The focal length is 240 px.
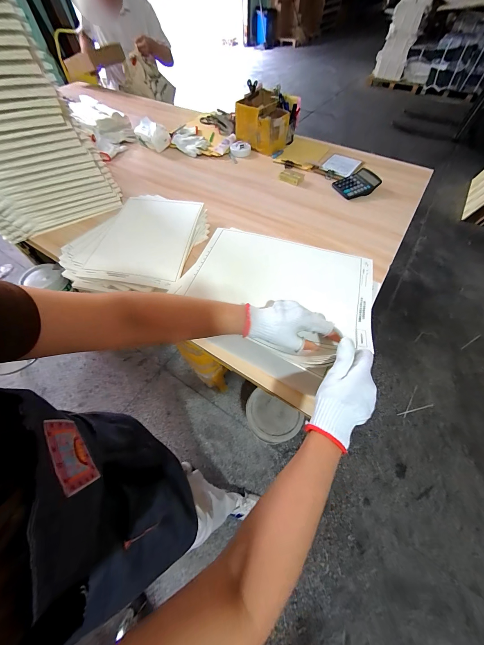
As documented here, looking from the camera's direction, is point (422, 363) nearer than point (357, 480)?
No

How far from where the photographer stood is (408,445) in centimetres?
114.9

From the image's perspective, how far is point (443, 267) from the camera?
176.6 cm

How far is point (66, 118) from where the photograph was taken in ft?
2.221

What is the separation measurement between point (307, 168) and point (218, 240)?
724 mm

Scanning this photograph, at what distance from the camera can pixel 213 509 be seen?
0.789 meters

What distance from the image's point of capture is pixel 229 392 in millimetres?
1324

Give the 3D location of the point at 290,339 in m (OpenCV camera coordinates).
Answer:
(0.079, 0.029, 0.390)

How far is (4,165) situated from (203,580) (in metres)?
1.006

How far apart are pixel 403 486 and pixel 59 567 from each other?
4.459ft

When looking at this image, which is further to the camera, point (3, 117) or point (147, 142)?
point (147, 142)

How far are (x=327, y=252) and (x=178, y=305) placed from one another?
37.0cm

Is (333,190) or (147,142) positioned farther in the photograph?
(147,142)

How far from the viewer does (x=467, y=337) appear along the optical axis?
57.58 inches

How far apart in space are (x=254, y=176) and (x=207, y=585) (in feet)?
3.790

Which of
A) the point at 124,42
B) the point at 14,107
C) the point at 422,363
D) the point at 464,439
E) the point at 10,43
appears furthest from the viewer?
the point at 124,42

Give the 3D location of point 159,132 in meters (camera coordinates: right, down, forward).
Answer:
(-0.379, -0.877, 1.096)

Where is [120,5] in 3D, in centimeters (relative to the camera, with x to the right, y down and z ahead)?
(-73.0, -189.8, 142.2)

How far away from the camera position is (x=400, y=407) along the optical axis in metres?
1.249

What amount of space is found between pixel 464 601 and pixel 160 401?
1.464 m

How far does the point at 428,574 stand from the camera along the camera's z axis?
2.979 ft

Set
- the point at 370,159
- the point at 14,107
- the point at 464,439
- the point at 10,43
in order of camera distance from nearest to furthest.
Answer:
the point at 10,43, the point at 14,107, the point at 370,159, the point at 464,439

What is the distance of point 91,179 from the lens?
0.778 m
